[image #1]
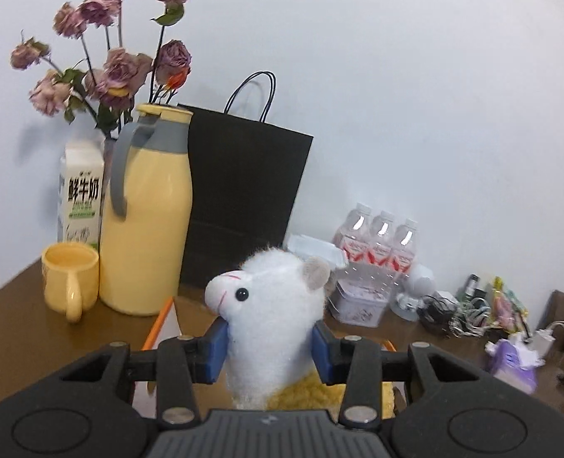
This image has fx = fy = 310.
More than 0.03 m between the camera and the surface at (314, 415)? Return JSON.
{"answer": true}

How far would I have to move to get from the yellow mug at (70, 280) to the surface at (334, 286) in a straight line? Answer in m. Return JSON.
{"answer_m": 0.457}

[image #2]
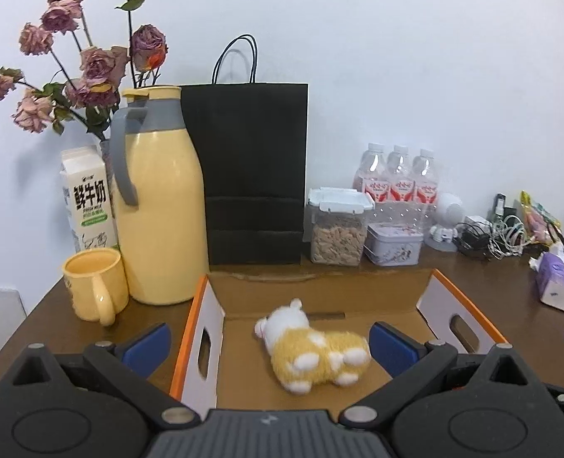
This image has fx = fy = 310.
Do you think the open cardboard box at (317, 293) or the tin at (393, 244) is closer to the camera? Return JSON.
{"answer": "open cardboard box"}

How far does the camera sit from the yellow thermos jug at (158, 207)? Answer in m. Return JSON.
{"answer_m": 0.390}

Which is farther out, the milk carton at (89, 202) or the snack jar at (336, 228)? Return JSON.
{"answer": "snack jar"}

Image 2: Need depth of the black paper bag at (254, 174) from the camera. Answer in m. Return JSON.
{"answer_m": 0.534}

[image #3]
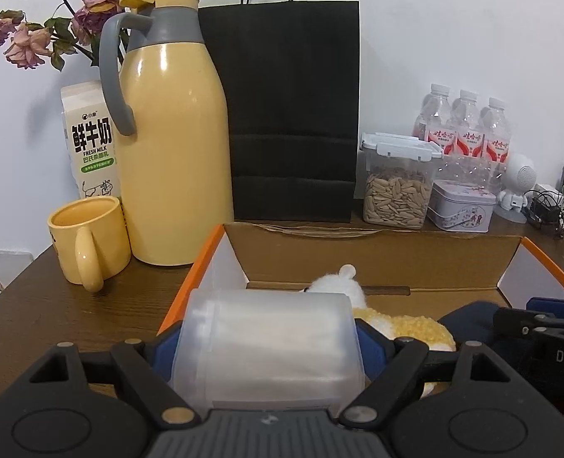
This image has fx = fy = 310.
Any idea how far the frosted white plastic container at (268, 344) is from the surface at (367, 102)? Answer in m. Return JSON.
{"answer_m": 0.500}

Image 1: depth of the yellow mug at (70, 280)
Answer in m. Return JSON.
{"answer_m": 0.348}

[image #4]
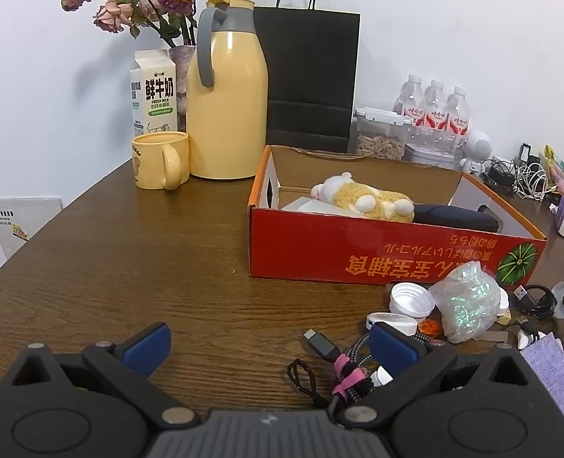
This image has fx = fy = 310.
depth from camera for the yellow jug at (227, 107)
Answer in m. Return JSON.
{"answer_m": 0.456}

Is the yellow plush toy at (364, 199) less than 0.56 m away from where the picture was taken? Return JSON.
{"answer": true}

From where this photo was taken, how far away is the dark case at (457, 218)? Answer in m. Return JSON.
{"answer_m": 0.307}

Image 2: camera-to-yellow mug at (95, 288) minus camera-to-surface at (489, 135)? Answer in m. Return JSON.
{"answer_m": -0.309}

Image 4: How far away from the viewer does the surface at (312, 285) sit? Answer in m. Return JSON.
{"answer_m": 0.282}

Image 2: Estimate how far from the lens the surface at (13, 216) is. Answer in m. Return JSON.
{"answer_m": 0.602}

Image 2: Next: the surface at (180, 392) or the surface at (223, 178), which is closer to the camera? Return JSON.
{"answer": "surface at (180, 392)"}

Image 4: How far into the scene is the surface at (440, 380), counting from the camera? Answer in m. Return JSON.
{"answer_m": 0.075}

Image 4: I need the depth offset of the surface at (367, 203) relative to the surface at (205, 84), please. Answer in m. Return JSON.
{"answer_m": -0.089}

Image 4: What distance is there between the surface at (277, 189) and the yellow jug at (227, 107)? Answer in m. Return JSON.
{"answer_m": 0.154}

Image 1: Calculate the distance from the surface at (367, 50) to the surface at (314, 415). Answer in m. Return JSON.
{"answer_m": 0.703}

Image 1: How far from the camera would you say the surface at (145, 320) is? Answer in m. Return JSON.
{"answer_m": 0.434}

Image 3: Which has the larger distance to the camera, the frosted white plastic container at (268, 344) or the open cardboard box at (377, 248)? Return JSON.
{"answer": "open cardboard box"}

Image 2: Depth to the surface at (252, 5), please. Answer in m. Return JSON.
{"answer_m": 0.520}

